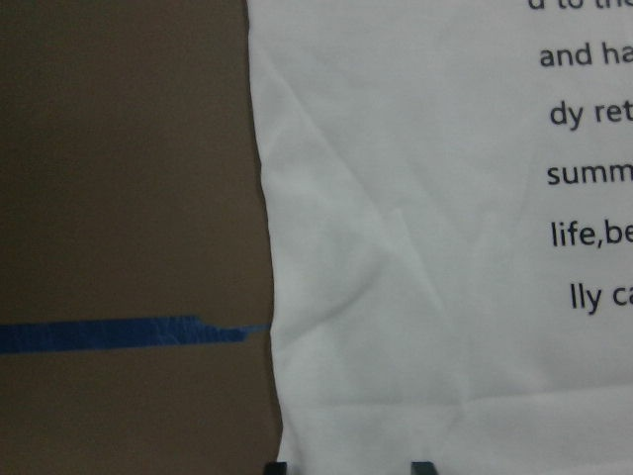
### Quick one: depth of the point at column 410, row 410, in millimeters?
159 mm

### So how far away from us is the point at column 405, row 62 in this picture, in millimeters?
169 mm

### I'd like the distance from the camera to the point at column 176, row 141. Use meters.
0.163 m

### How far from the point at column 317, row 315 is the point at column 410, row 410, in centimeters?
4.6 cm

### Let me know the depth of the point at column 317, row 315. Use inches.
6.3 in

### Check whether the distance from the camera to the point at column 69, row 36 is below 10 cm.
Nope

